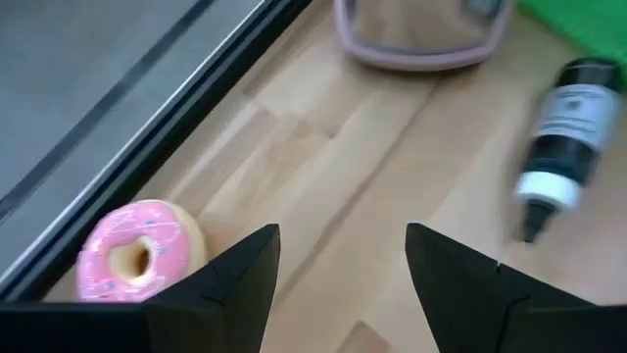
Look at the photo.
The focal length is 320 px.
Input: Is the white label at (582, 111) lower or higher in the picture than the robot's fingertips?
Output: higher
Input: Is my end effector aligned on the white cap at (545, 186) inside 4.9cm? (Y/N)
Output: N
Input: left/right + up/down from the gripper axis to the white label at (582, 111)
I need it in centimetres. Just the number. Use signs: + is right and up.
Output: [+14.1, +3.1]
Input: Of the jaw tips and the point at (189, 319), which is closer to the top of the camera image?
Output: the jaw tips
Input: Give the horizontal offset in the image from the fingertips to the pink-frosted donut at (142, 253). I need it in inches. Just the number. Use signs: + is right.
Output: -4.7
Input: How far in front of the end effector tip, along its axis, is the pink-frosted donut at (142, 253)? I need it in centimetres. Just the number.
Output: 7.4
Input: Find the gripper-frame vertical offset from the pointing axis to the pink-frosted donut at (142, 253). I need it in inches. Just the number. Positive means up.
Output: -2.2
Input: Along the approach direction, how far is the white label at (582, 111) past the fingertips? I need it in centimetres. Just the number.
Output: 8.5
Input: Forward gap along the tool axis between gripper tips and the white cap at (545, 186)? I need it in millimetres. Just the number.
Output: 65
